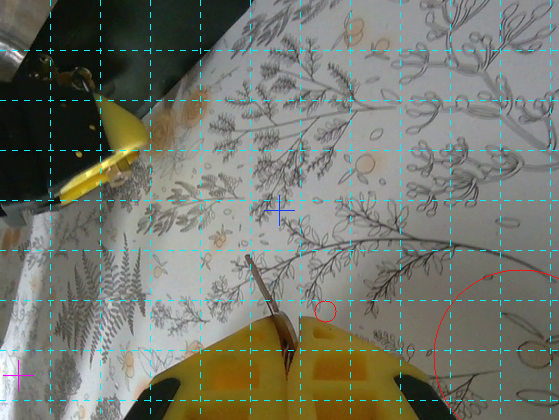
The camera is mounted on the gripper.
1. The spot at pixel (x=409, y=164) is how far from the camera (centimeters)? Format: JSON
{"value_cm": 13.8}
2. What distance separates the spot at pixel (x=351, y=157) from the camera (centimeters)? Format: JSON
{"value_cm": 15.5}
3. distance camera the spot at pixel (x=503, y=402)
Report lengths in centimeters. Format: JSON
{"value_cm": 10.8}
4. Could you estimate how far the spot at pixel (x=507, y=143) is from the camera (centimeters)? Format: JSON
{"value_cm": 11.8}
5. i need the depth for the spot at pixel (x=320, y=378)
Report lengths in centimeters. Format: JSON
{"value_cm": 6.9}
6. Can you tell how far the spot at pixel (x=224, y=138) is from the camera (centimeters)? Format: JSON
{"value_cm": 21.1}
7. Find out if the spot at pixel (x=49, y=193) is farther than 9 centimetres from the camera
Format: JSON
{"value": true}
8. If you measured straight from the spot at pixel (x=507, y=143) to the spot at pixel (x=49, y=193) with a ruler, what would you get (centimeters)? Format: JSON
{"value_cm": 20.8}
